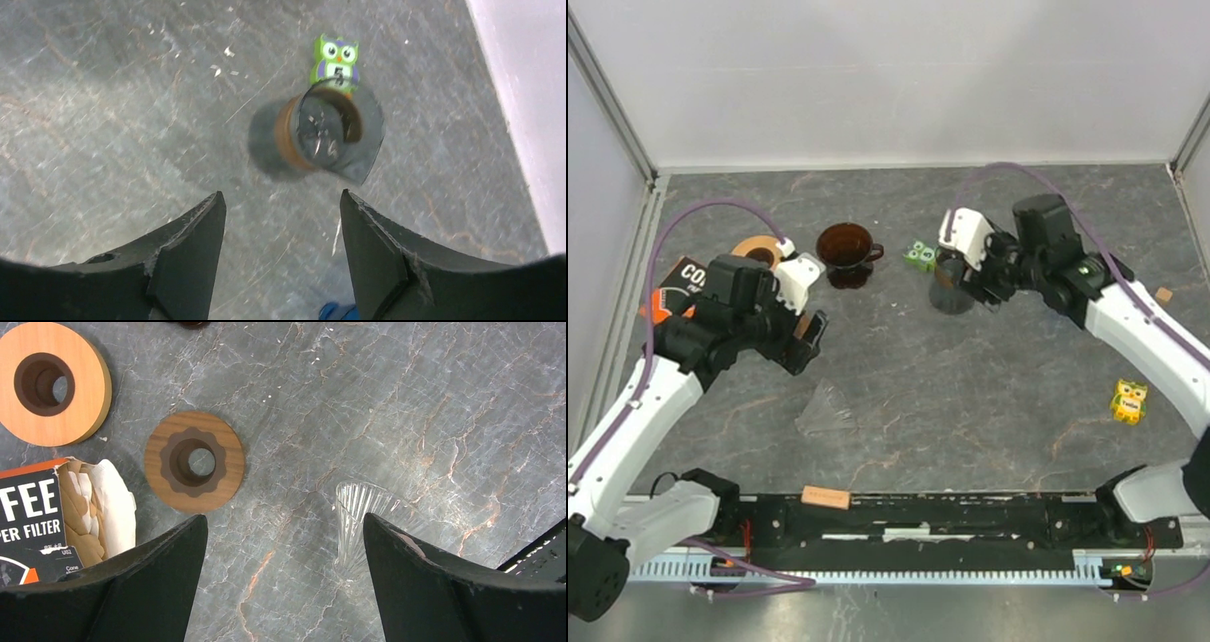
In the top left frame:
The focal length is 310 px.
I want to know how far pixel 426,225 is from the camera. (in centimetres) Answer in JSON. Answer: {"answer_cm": 41.1}
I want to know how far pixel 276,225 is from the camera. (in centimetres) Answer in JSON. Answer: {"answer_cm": 34.4}
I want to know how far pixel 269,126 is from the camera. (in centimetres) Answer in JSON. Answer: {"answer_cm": 34.5}
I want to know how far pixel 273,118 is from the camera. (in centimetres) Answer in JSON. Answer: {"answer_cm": 34.7}
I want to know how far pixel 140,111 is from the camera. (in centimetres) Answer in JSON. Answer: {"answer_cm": 30.4}
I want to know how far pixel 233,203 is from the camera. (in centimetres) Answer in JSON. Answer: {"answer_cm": 33.0}
